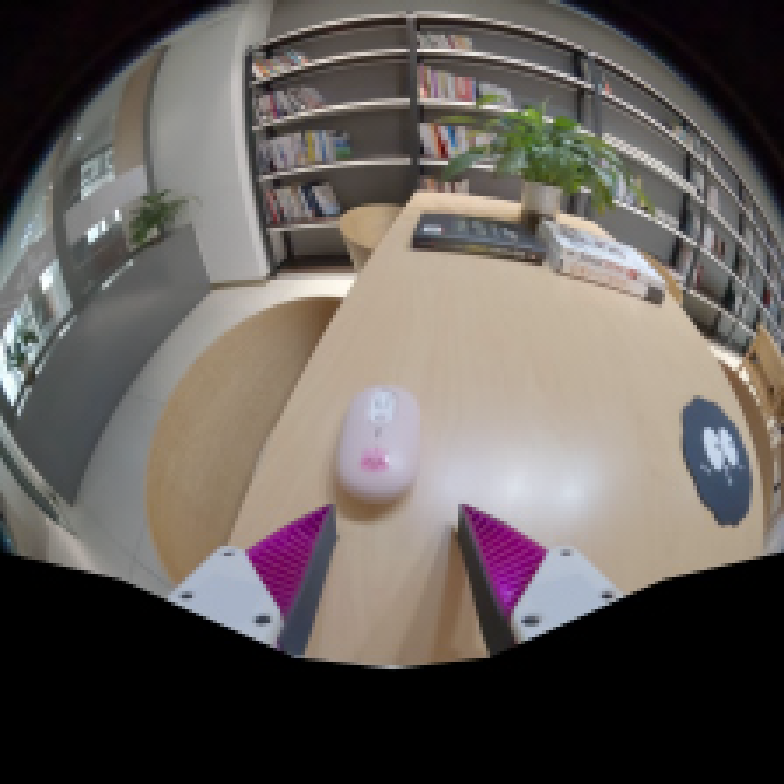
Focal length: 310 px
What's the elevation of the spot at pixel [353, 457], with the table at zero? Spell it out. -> Three centimetres
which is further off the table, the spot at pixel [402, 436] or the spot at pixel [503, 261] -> The spot at pixel [402, 436]
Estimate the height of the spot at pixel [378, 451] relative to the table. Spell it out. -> Four centimetres
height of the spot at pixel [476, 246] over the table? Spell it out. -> Two centimetres
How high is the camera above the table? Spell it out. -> Twenty-one centimetres
